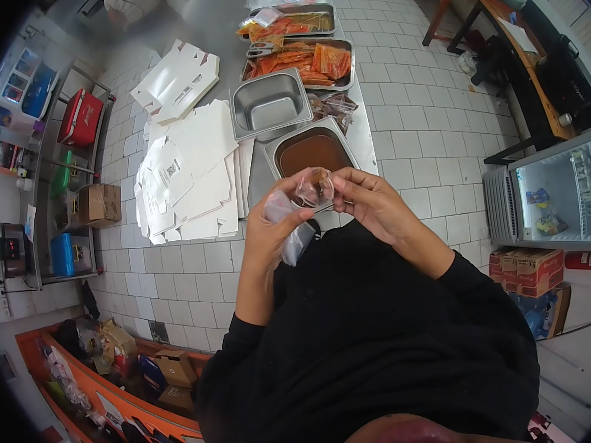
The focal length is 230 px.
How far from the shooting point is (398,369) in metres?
0.120

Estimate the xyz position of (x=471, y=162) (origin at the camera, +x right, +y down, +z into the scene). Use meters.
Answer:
(1.290, -0.432, 1.266)

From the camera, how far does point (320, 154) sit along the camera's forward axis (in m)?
0.492

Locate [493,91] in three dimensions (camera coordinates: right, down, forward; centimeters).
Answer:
(178.5, -120.2, 121.7)

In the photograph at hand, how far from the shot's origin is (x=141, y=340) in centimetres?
142.5

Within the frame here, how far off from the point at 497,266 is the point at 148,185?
193.8 centimetres

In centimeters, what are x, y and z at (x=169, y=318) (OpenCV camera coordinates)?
(-101.9, 77.3, 149.7)

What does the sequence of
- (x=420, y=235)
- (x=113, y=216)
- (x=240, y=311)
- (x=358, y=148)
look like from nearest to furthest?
(x=420, y=235) → (x=240, y=311) → (x=358, y=148) → (x=113, y=216)

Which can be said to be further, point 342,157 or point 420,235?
point 342,157

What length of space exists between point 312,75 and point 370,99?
1.096 meters

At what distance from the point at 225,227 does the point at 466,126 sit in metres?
1.814

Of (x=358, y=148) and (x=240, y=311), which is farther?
(x=358, y=148)

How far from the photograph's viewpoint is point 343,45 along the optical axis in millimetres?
517

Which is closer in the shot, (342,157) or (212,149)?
(342,157)

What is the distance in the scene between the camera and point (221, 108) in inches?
21.28

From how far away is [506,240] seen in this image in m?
0.999

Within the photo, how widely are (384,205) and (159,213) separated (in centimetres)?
57.4

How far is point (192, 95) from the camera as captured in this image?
22.36 inches

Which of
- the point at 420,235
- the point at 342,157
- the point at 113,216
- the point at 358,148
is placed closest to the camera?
the point at 420,235

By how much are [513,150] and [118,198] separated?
3378 mm

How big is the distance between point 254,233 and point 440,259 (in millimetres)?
261

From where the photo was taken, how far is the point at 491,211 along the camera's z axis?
115.1cm

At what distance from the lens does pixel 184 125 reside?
57.0 centimetres
